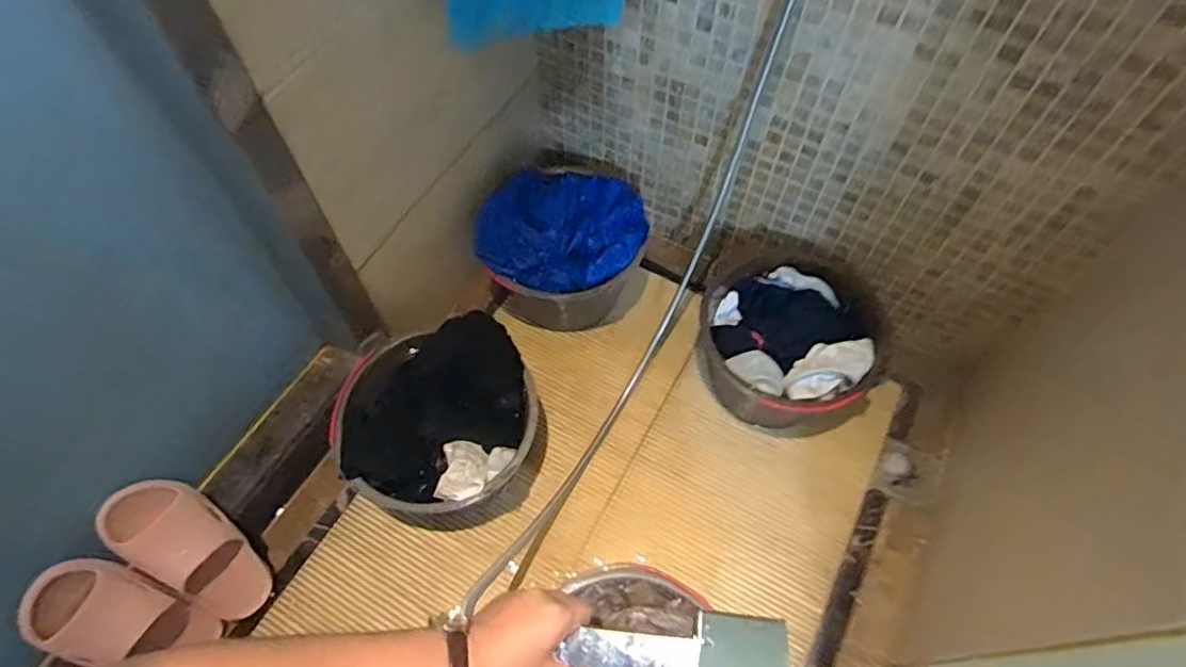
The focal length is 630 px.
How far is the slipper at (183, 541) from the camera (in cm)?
82.6
